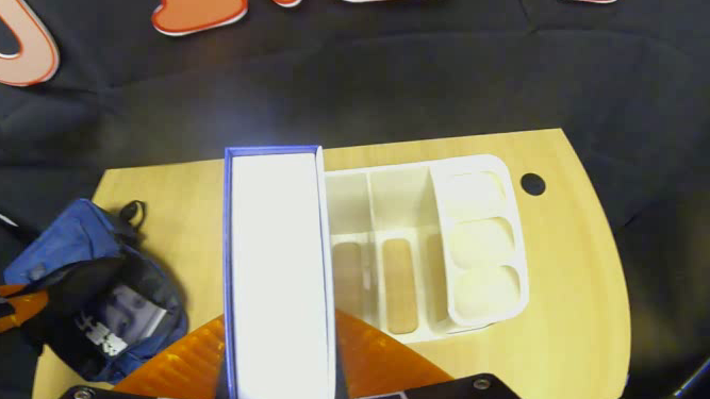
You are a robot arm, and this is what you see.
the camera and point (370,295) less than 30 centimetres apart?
nope
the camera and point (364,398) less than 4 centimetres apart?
nope
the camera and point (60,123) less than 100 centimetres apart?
yep
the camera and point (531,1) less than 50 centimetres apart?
yep
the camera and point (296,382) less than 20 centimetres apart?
yep
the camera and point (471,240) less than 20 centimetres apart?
nope
